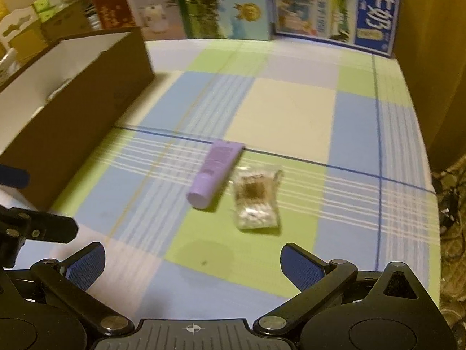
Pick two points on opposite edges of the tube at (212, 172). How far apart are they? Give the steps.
Actual span ≈ 3.6 cm
Opposite edges: (201, 166), (227, 180)
Apparent span = √((227 - 201)² + (180 - 166)²) = 30 px
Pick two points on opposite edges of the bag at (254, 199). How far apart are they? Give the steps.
Actual span ≈ 4.6 cm
Opposite edges: (233, 199), (276, 199)
Apparent span = 276 - 233 = 43 px
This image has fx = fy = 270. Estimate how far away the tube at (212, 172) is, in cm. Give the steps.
Distance = focal length · actual span / apparent span = 270 · 3.6 / 30 = 32.4 cm
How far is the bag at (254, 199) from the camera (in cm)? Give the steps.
Distance = focal length · actual span / apparent span = 270 · 4.6 / 43 = 28.9 cm
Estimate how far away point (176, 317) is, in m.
0.24
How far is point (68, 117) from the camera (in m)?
0.34
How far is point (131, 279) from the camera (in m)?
0.27
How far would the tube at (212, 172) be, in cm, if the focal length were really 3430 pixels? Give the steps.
Distance = focal length · actual span / apparent span = 3430 · 3.6 / 30 = 411.6 cm
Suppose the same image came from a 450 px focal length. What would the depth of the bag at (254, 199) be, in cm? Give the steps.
Distance = focal length · actual span / apparent span = 450 · 4.6 / 43 = 48.1 cm
